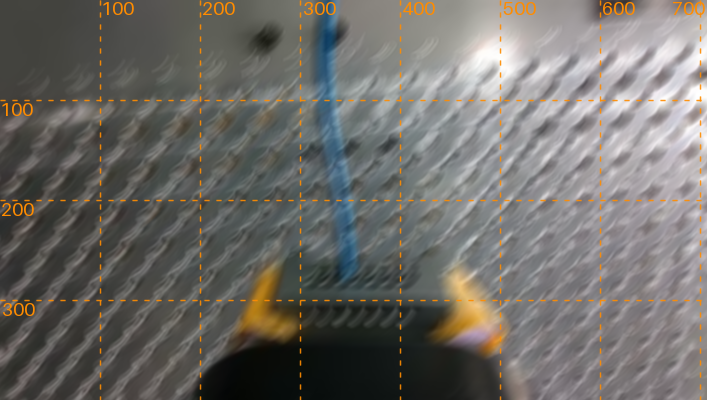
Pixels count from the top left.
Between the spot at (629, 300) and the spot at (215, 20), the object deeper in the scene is the spot at (629, 300).
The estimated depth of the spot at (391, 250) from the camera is 26.9 cm.
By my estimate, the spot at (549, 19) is 24.0 cm from the camera.
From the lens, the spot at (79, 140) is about 23.8 cm away.
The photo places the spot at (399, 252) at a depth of 27.4 cm.
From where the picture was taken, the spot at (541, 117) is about 25.4 cm away.
